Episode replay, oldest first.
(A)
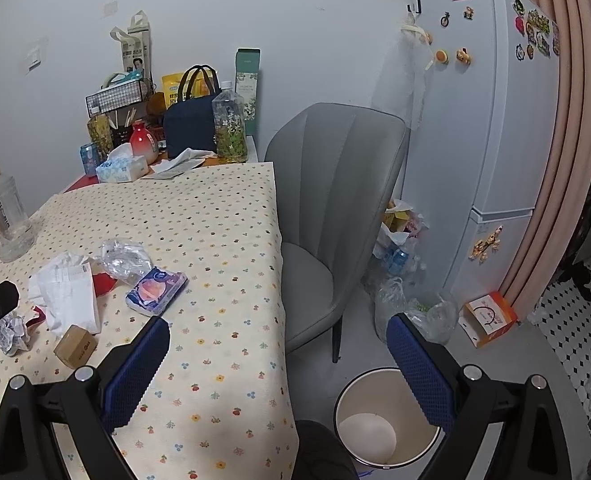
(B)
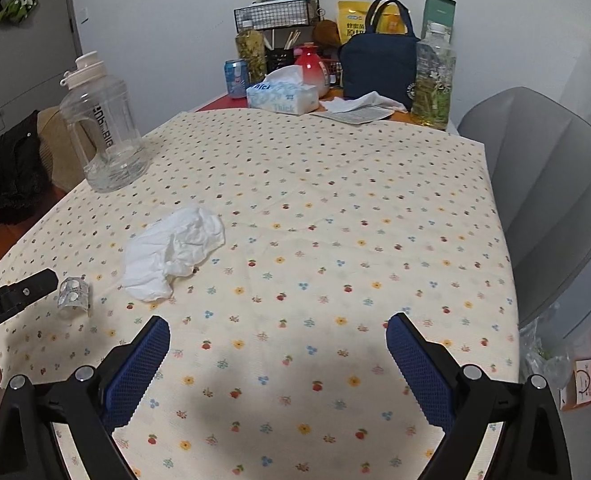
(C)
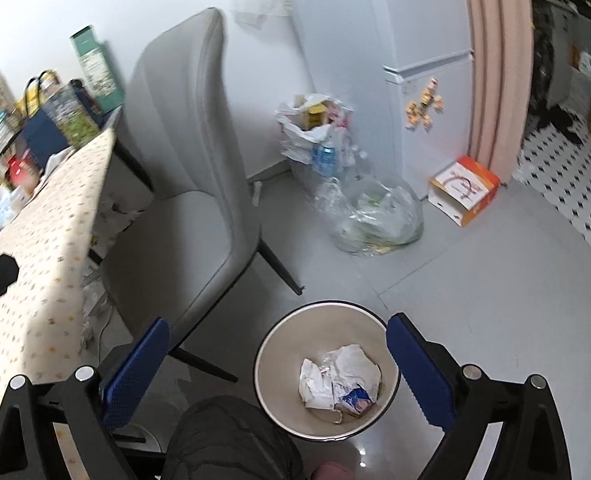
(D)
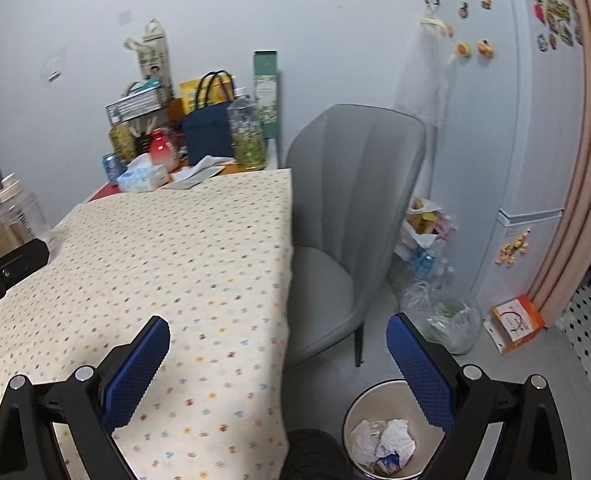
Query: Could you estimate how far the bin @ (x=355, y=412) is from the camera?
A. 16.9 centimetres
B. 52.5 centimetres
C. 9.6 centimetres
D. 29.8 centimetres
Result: B
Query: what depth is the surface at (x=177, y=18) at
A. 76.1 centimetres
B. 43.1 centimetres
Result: A
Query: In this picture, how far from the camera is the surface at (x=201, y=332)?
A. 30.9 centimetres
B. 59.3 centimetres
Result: A
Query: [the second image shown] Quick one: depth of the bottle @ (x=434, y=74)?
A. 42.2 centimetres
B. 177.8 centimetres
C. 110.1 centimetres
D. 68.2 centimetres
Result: A
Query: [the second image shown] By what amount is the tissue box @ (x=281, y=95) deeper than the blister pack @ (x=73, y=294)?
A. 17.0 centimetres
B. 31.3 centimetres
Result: B
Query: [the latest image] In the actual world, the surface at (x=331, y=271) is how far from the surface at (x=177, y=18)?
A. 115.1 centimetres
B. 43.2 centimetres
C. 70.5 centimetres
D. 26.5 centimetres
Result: A
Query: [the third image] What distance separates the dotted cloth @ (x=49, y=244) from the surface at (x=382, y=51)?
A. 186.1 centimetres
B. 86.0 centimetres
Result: B
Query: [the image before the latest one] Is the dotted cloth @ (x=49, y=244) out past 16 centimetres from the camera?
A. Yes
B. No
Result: A
